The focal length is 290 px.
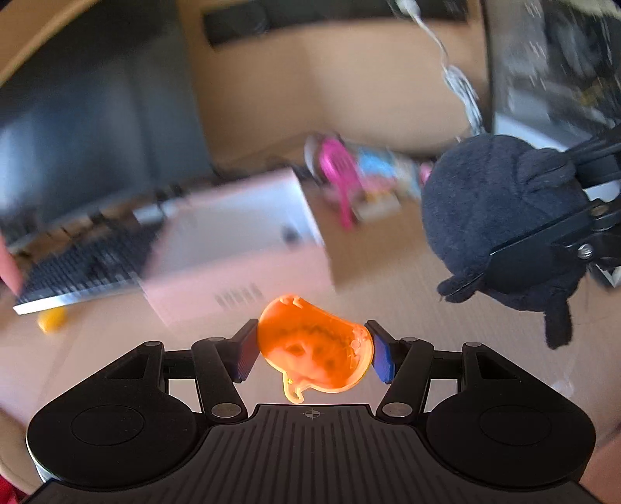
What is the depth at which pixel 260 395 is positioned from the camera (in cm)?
23.2

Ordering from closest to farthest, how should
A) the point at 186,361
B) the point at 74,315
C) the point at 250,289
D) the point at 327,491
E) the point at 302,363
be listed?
the point at 327,491 → the point at 186,361 → the point at 302,363 → the point at 250,289 → the point at 74,315

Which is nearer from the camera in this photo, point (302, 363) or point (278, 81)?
point (302, 363)

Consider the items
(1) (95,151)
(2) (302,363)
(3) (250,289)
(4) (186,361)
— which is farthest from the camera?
(1) (95,151)

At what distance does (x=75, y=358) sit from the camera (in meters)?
0.290

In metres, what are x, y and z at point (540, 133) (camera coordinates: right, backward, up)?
(0.342, -0.304, 0.187)

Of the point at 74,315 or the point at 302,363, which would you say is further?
the point at 74,315

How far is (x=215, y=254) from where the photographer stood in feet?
1.349

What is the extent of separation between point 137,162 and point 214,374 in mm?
487

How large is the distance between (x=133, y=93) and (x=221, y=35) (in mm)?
188

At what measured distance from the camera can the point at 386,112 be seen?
0.495 metres

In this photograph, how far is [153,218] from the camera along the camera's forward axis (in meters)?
0.554

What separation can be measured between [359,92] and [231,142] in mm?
267

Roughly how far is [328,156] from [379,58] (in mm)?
229

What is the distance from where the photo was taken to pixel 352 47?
0.422 m

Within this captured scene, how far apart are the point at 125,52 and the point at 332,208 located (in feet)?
1.483

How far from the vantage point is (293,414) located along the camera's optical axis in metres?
0.060

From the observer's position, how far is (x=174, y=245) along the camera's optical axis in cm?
39.6

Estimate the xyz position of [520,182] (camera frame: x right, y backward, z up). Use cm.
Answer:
(6.4, -7.0, 2.3)

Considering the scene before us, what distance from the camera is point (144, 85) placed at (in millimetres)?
355

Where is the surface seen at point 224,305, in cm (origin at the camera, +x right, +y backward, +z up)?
(-9.4, -30.4, -5.1)

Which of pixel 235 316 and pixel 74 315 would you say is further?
pixel 74 315

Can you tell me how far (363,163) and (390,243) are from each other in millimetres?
169
